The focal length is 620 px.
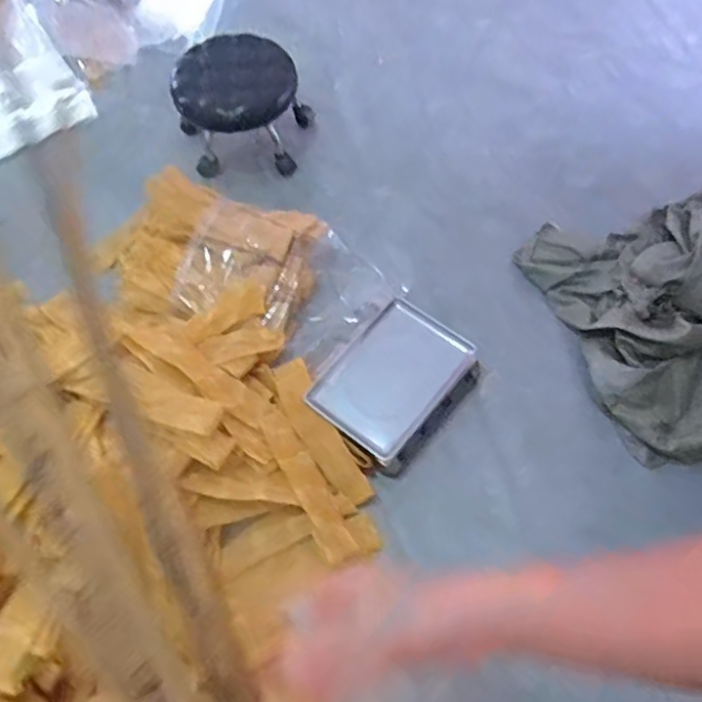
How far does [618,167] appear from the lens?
1.794m

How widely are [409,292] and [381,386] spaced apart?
1.036ft

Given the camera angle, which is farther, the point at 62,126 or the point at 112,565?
the point at 62,126

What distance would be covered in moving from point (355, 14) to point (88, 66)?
0.869 meters

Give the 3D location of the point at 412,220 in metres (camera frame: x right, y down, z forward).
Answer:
(0.183, -0.380, 1.827)

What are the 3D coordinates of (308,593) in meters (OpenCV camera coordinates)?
(-0.087, 0.498, 1.256)

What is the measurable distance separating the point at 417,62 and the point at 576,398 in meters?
1.214

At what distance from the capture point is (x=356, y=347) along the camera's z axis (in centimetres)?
143.7

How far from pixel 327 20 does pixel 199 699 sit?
2194 mm

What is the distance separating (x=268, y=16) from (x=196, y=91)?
58.3 cm

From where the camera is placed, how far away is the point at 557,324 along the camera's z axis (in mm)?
1499

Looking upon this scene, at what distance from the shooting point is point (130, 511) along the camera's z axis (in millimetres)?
1215

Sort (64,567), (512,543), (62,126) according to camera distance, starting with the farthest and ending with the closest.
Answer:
(62,126), (512,543), (64,567)

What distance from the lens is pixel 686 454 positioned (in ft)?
4.307

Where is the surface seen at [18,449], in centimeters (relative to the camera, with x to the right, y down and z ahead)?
(-60.4, 18.2, 117.1)

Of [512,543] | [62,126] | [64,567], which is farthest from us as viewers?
[62,126]

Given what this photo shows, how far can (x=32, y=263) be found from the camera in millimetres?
1766

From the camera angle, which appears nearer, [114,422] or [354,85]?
[114,422]

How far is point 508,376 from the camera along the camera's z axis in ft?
4.692

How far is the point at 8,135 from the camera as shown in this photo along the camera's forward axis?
6.560ft

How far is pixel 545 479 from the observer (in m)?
1.385

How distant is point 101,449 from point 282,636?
509 millimetres
